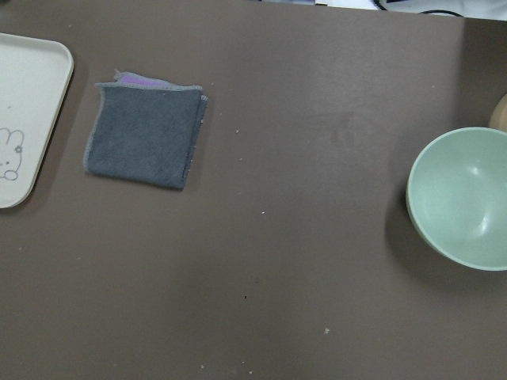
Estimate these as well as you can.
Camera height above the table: 403 mm
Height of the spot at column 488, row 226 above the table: 16 mm
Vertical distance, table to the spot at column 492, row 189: 19 mm
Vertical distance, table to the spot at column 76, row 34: 0 mm
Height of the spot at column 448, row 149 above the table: 41 mm
